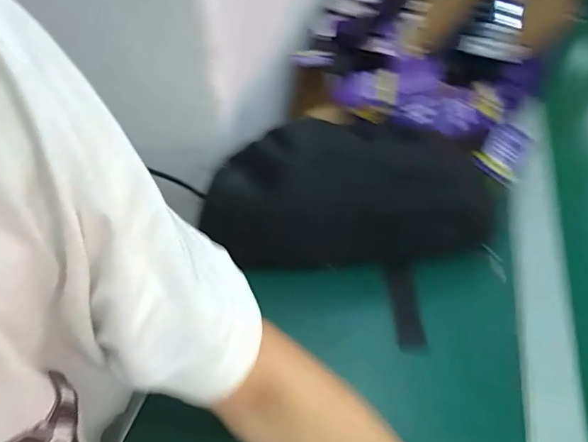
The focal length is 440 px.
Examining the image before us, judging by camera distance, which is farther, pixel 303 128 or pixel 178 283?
pixel 303 128

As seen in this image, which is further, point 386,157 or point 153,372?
point 386,157

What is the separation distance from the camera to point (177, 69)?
1.302 feet

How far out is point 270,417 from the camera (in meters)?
0.280

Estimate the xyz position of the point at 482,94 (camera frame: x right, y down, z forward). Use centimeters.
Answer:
(20.3, -13.6, 47.6)

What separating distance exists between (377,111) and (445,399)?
0.340 metres

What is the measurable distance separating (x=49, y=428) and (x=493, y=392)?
452 millimetres

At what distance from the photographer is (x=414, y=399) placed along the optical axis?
1.718ft

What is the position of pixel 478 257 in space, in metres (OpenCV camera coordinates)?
(0.184, 0.036, 0.439)

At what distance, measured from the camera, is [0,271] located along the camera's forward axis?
16.9 centimetres

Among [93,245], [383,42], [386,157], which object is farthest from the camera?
[383,42]

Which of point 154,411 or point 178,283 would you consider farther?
point 154,411

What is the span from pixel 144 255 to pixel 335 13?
1.815 feet

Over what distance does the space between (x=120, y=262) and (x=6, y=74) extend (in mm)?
84

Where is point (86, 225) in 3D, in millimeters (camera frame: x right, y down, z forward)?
(-84, 2, 179)

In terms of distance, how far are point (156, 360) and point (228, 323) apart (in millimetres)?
45

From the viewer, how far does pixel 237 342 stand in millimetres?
258

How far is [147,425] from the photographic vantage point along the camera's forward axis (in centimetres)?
34.2

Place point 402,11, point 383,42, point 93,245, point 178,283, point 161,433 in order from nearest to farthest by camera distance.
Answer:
point 93,245 → point 178,283 → point 161,433 → point 383,42 → point 402,11

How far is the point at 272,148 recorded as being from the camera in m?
0.396

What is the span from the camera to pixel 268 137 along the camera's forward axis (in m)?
0.396

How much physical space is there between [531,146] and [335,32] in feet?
0.924

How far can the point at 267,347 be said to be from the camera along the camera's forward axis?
0.948 ft
